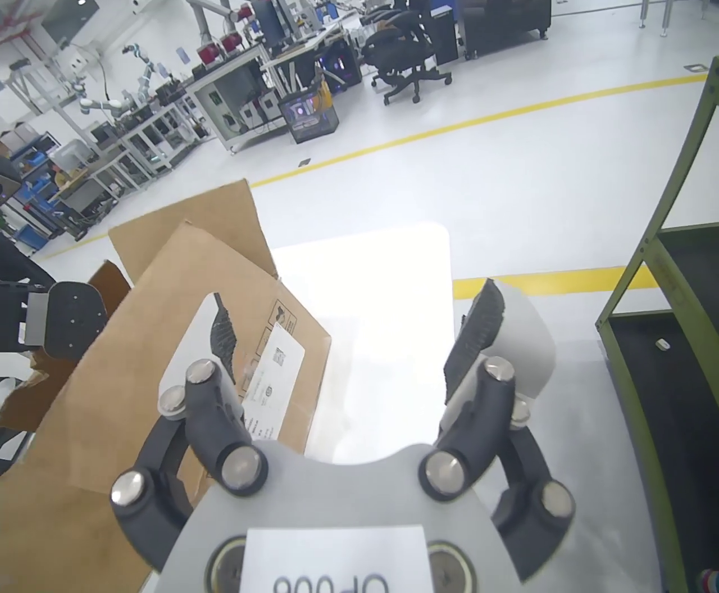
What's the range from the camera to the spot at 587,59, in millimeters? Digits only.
1849
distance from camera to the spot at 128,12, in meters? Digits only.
3.641
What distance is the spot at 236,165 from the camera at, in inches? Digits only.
124.5
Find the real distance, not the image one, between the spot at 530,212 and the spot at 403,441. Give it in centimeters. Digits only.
131.0
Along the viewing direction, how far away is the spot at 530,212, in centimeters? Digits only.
121.0
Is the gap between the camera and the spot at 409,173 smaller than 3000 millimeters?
Yes.
